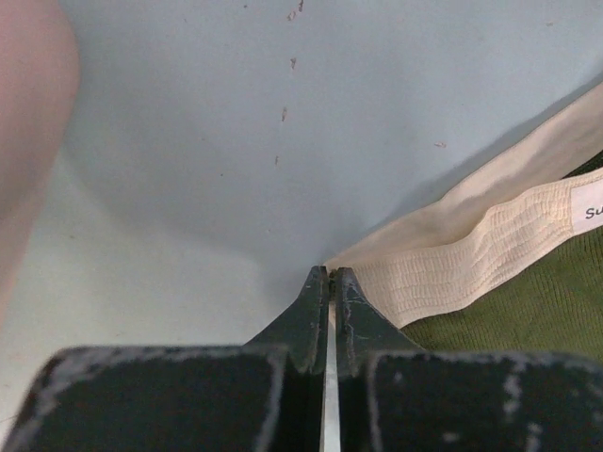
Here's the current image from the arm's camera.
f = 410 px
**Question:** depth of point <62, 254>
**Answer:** approximately 13.0 cm

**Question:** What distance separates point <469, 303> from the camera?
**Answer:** approximately 16.1 cm

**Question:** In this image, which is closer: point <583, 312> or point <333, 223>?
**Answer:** point <333, 223>

